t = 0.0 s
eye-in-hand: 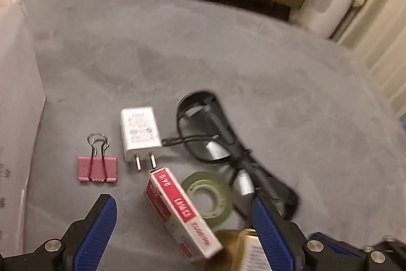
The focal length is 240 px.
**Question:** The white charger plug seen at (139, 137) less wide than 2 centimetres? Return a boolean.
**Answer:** False

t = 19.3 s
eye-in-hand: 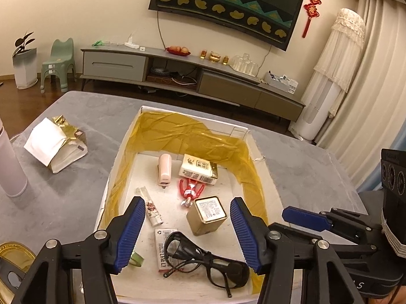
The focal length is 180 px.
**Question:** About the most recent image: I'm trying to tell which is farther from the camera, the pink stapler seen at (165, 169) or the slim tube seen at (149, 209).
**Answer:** The pink stapler lies farther out.

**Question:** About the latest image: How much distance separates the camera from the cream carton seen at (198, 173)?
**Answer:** It's about 34.1 centimetres away.

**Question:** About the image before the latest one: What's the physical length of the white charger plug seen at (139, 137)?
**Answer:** Roughly 4.7 centimetres at its longest.

